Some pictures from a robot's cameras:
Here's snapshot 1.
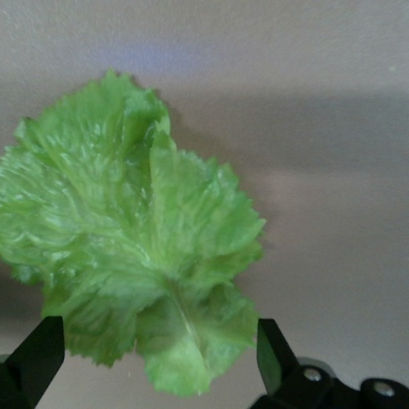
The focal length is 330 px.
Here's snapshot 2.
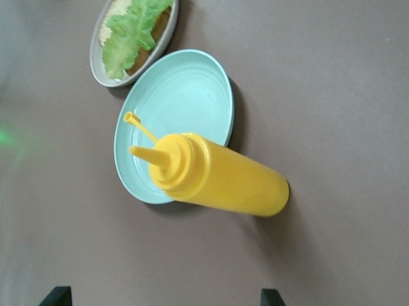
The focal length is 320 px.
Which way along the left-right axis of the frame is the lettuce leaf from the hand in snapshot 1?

Left.

